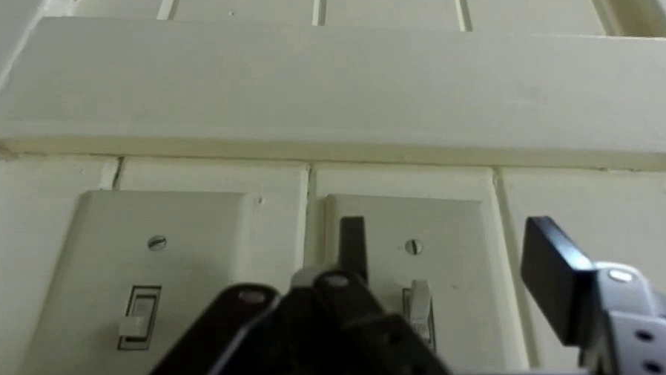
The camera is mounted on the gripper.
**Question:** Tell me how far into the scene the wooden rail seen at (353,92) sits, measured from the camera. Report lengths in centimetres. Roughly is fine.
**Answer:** 24 centimetres

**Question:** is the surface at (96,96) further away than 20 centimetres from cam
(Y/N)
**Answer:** Y

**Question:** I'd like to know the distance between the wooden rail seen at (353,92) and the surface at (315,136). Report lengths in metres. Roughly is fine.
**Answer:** 0.03 metres

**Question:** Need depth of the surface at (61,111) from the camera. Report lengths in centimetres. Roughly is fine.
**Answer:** 23 centimetres

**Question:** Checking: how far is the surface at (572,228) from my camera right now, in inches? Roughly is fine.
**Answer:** 9 inches

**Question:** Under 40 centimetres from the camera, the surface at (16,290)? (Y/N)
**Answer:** Y

